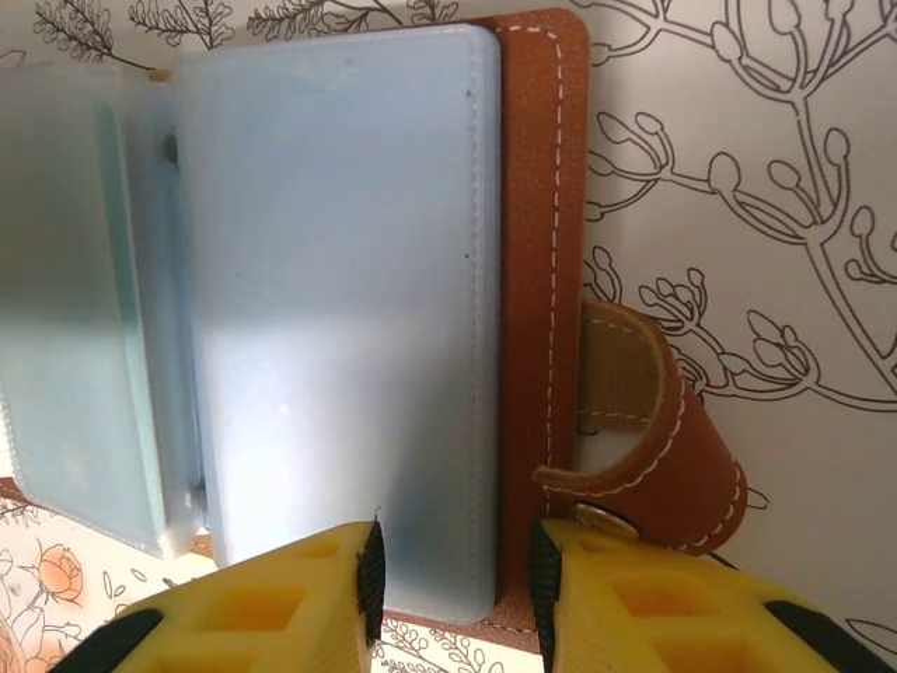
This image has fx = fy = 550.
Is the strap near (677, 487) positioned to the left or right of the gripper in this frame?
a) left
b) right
b)
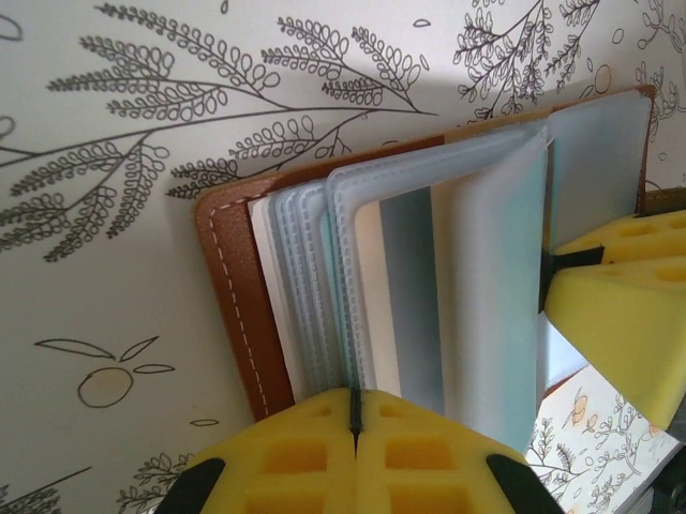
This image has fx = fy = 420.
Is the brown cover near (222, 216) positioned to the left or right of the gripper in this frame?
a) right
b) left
b)
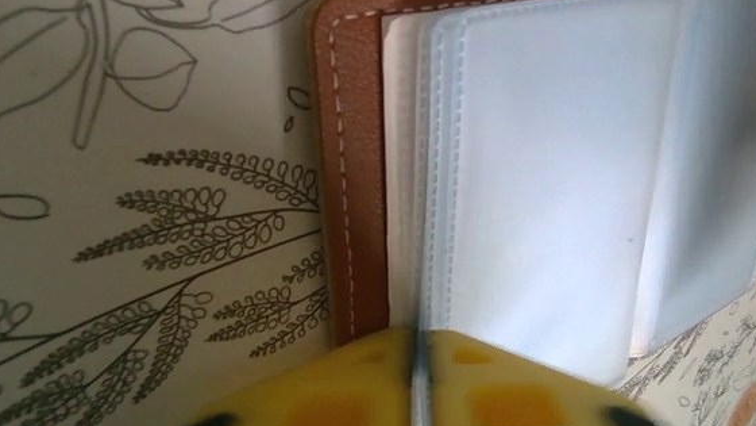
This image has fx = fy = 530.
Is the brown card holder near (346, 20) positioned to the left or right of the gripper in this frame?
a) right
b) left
b)
